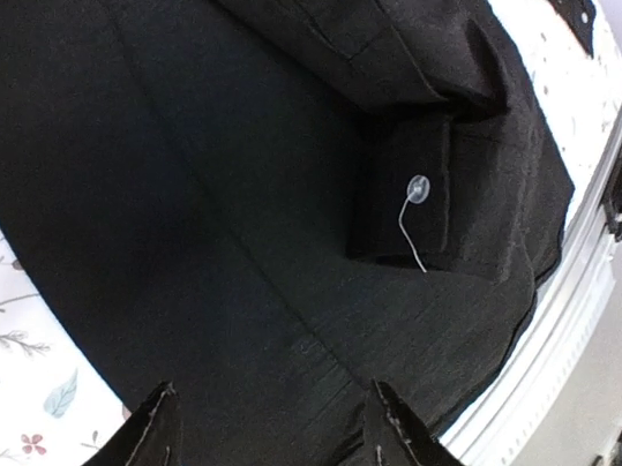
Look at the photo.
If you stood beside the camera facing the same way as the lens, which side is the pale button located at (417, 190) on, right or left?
right
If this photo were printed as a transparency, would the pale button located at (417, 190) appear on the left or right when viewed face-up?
right
